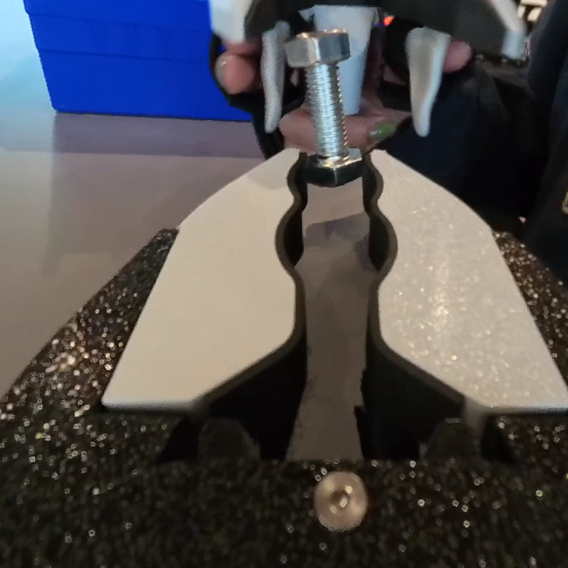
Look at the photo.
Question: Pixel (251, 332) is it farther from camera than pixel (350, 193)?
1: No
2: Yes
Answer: 1: No

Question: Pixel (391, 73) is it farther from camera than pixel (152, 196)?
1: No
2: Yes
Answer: 1: No

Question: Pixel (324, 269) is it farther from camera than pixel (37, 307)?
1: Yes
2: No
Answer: 1: Yes

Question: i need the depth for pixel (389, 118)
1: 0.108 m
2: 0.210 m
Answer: 2: 0.210 m

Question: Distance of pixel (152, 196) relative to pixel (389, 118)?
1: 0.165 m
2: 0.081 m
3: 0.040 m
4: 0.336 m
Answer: 1: 0.165 m

